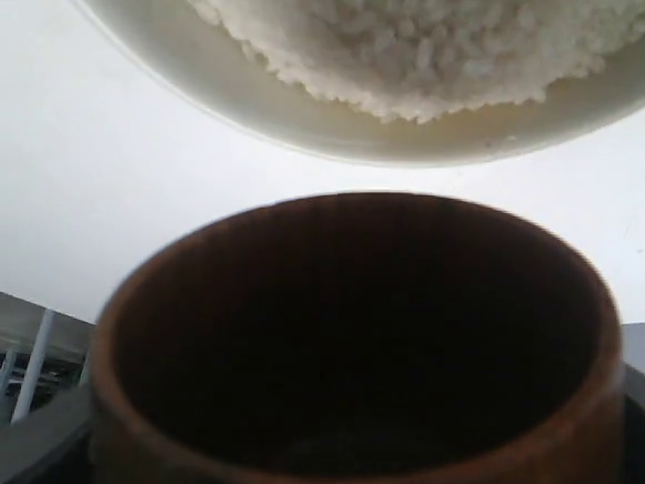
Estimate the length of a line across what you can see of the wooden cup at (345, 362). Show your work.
Real size ≈ 7.1 cm
Endpoints: (91, 362), (622, 362)
Size in the image = 622 - 91 = 531 px
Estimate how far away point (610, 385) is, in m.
0.070
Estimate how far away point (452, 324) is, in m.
0.114
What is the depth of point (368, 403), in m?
0.124
